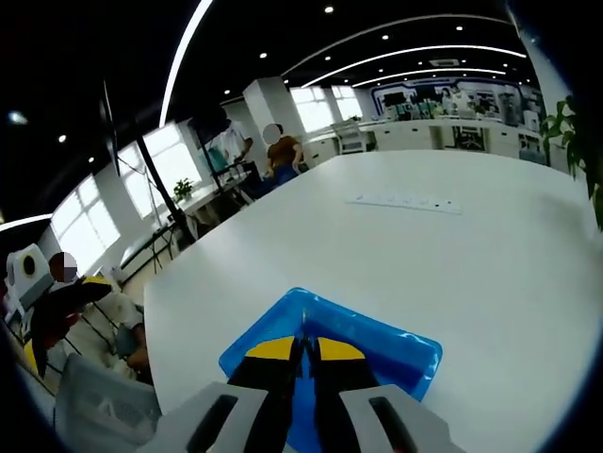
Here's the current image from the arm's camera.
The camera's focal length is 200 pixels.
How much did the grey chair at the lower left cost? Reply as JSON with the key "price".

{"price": "can't tell from the photo"}

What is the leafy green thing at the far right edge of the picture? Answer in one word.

Plant

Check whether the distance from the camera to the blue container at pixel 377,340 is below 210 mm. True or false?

True.

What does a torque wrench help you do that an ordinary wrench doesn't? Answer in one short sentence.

It lets you tighten a bolt or nut to a specific torque.

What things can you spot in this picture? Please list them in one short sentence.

I can see a white table, a blue tray, a white power strip, gripper fingers, chairs, plants, windows, ceiling lights and some people.

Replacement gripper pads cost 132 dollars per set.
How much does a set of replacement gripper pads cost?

132 dollars per set

